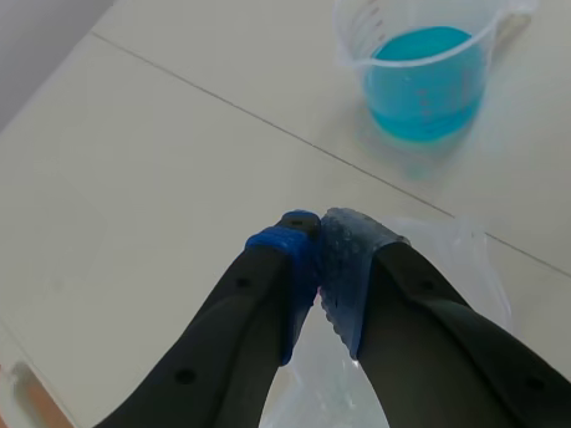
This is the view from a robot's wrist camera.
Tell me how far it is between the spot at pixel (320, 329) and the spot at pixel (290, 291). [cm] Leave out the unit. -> 19.3
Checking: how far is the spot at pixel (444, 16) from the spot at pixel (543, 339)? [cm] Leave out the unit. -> 20.6
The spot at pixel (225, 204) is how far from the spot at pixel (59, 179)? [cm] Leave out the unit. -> 17.5
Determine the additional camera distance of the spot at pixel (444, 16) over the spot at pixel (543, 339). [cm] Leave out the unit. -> 6.5
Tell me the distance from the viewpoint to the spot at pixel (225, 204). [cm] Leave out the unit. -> 35.8
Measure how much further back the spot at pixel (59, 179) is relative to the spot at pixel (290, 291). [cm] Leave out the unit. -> 32.1
